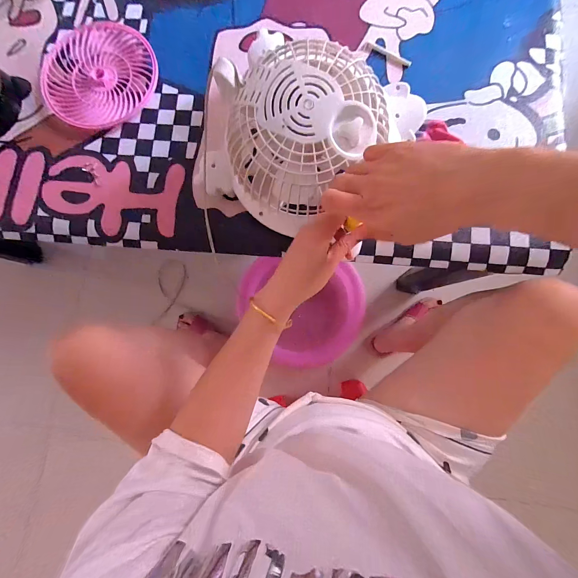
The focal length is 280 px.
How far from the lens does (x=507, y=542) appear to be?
0.18 metres

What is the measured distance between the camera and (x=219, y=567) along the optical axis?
7.30 inches

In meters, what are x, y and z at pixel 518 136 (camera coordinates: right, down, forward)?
(0.350, -0.233, 0.427)

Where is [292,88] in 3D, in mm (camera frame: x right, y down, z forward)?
(3, -208, 291)

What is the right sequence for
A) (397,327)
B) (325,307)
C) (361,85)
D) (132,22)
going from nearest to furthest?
(361,85) → (132,22) → (397,327) → (325,307)

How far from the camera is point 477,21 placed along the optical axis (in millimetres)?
447

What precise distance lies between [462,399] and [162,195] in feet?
1.93

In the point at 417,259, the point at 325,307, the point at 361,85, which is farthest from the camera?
the point at 325,307

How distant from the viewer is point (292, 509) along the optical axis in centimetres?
21.3

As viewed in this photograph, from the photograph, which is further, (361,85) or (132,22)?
(132,22)

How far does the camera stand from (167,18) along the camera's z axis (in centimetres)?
47.1

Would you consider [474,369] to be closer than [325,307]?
Yes

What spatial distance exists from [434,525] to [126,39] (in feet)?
2.38

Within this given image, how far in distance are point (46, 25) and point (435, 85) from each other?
656mm

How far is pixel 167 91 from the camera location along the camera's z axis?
17.85 inches

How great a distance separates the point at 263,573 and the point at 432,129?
542mm

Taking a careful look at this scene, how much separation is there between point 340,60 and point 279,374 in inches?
29.59

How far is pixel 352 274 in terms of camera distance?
78.0 cm

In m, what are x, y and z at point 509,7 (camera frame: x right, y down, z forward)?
(0.348, -0.444, 0.443)

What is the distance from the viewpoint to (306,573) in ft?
0.58

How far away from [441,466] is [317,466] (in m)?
0.27

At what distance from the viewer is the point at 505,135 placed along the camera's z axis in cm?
43.1
